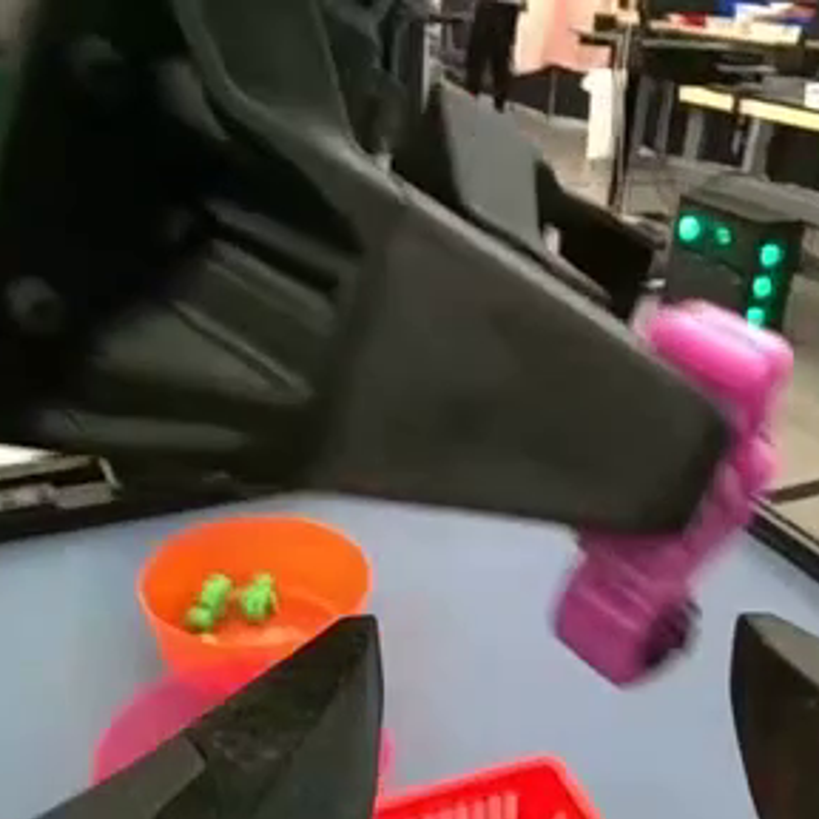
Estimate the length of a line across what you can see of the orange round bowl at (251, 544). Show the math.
Physical size: about 11.6 cm
Opposite edges: (145, 609), (367, 572)
Size in pixels = sqrt((367 - 145)^2 + (609 - 572)^2) = 225 px
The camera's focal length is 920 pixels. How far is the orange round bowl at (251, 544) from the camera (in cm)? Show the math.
Depth = focal length * physical size / size in pixels = 920 * 11.6 / 225 = 47.4 cm
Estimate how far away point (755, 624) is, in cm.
10.1
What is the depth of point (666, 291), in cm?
371.2
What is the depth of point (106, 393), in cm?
10.1
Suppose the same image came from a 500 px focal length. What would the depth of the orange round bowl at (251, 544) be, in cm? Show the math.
Depth = focal length * physical size / size in pixels = 500 * 11.6 / 225 = 25.8 cm
